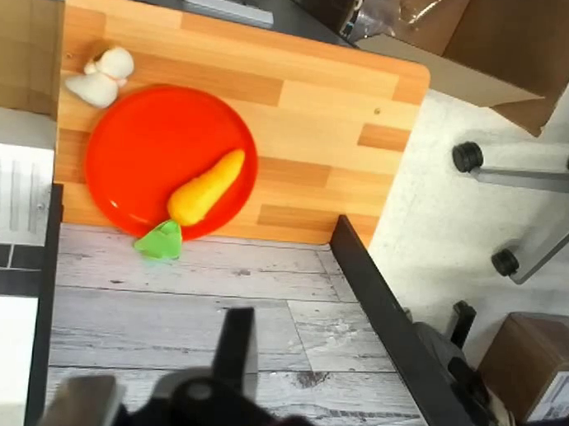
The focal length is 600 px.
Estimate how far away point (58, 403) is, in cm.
10.6
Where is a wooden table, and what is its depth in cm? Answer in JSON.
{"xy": [328, 111], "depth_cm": 68.5}
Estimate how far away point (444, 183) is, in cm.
136.9
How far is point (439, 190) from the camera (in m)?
1.378
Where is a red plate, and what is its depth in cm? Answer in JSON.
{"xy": [147, 141], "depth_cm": 64.5}
